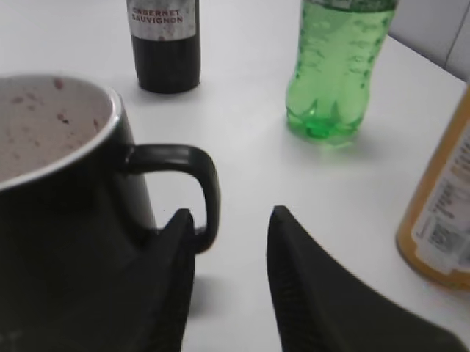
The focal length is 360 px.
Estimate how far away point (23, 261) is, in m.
0.107
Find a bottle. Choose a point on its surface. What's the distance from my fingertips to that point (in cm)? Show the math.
Where the fingertips would meet: at (233, 237), depth ≈ 12.1 cm
Bottle: at (165, 33), depth ≈ 28.9 cm
Forward = object depth - fingertip depth = 28.9 - 12.1 = 16.8 cm
Right of the fingertips ≈ -5.5 cm
Down from the fingertips ≈ -12.9 cm
Total distance = √(forward² + right² + down²) = √(16.8² + (-5.5)² + (-12.9)²) = 21.9 cm
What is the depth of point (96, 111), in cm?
14.2
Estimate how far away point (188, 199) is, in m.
0.219
